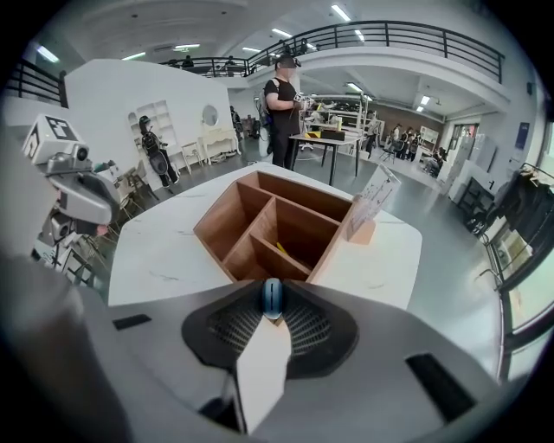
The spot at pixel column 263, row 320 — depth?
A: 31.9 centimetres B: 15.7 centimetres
B
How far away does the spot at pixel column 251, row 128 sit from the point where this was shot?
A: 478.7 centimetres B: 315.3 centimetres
A
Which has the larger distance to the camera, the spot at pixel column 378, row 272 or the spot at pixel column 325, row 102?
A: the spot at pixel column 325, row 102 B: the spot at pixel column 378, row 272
A
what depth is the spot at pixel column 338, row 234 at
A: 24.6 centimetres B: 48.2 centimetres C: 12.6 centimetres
C
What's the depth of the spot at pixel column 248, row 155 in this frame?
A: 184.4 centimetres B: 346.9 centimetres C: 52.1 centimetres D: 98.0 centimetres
B
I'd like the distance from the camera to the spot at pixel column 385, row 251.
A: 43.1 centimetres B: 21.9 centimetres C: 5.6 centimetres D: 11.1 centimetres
B
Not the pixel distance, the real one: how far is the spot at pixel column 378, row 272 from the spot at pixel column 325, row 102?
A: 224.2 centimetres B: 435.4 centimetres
B
